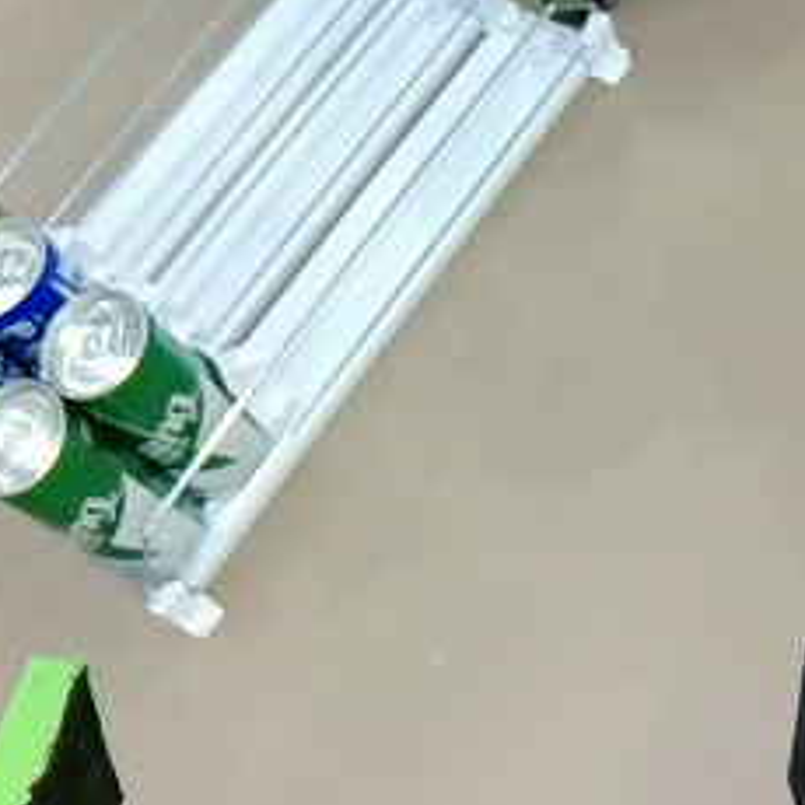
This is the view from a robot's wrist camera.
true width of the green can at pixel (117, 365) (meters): 0.052
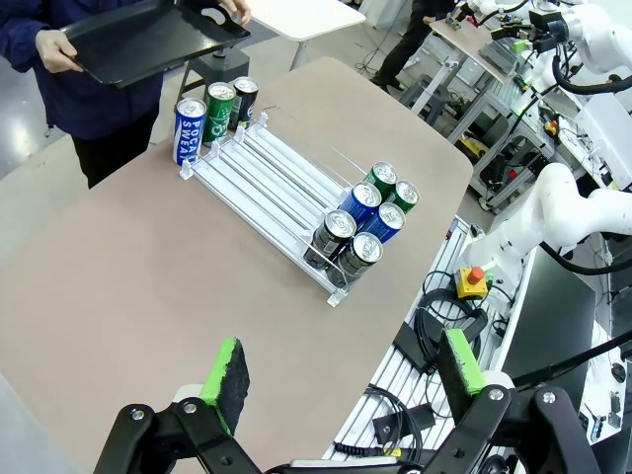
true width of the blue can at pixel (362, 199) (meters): 0.064
